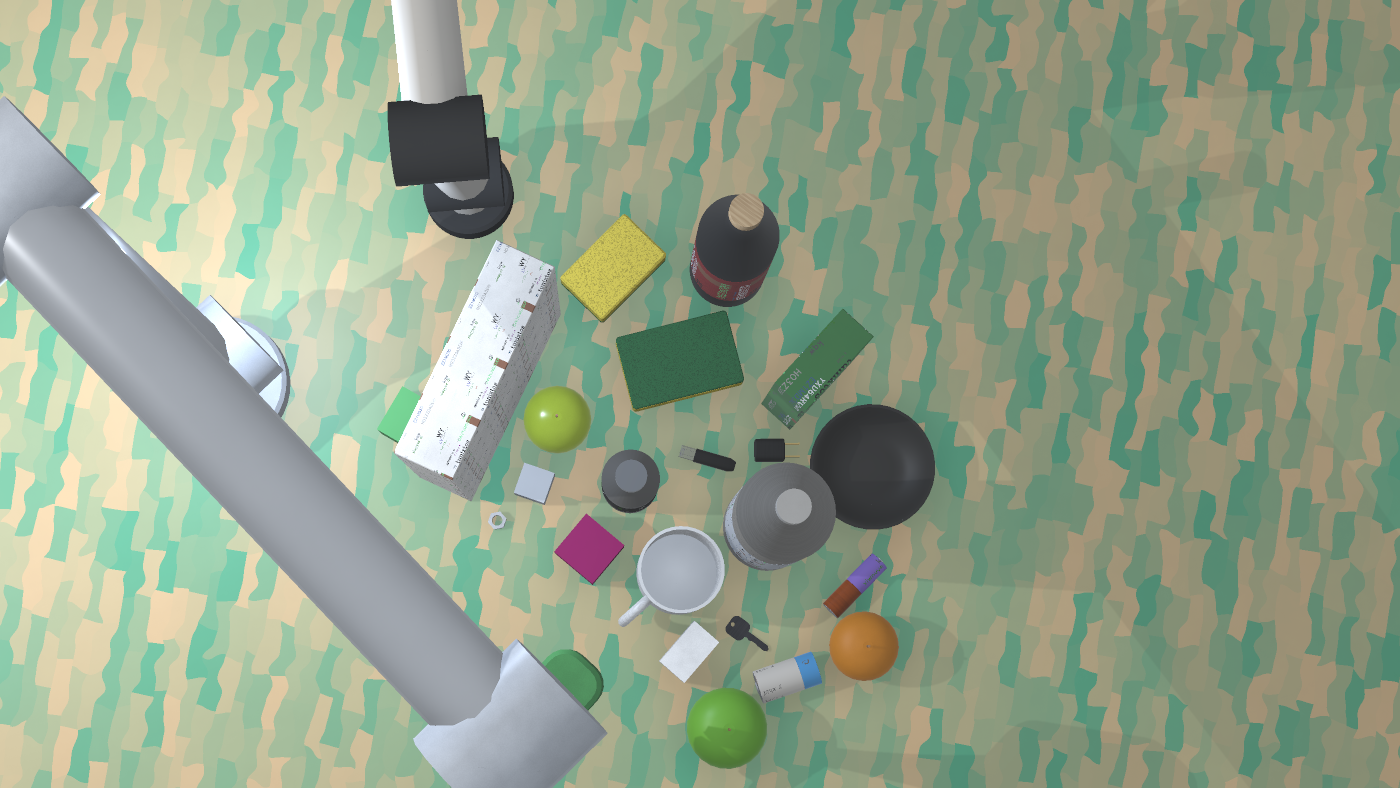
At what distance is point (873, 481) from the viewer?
217.2 cm

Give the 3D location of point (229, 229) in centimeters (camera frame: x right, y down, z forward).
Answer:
(-46.9, -16.4, 217.7)

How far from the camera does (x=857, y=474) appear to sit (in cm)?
217.2

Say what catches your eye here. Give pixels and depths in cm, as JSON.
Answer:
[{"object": "mug", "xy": [677, 573], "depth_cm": 215.3}, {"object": "block", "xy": [688, 651], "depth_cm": 211.5}]

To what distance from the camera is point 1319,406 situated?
2.205 meters

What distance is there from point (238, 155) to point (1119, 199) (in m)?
0.891

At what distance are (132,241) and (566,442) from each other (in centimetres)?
48.2

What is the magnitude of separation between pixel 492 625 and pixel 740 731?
269mm

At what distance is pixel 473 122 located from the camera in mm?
1689

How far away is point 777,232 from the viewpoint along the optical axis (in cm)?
200.6

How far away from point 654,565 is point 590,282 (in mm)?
286

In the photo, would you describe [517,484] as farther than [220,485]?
Yes

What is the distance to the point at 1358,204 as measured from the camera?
2231 millimetres

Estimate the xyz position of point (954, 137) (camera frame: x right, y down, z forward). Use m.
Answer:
(0.259, -0.261, 2.221)

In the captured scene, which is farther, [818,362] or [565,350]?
[565,350]

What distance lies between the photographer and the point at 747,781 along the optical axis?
2137 mm

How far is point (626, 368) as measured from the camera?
2.149 metres
